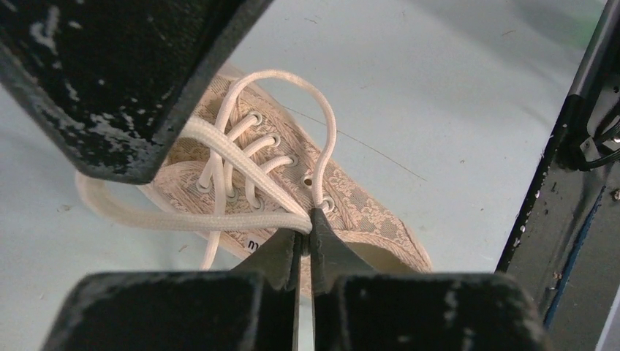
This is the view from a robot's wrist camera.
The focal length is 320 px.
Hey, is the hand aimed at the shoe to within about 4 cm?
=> No.
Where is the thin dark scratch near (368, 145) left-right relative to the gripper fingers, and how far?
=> Right by 4.7 cm.
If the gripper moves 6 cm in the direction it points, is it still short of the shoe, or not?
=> No.
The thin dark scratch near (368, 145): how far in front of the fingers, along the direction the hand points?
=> 9.2 cm.
